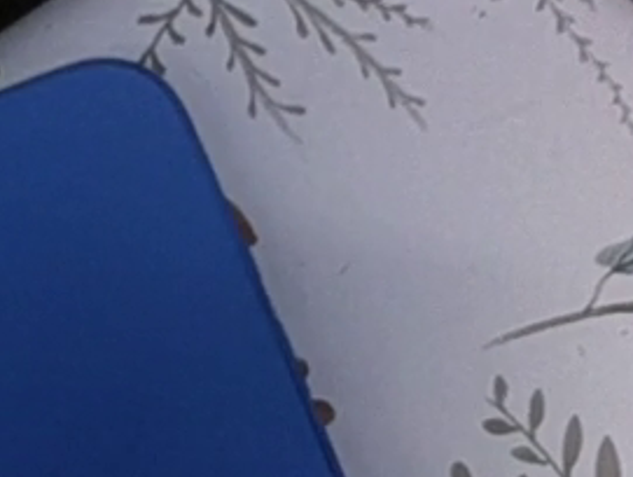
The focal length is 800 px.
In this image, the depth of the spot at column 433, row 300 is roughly 0.112 meters.
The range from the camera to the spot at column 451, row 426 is 0.108 meters.
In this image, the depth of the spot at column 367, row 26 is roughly 0.121 meters.
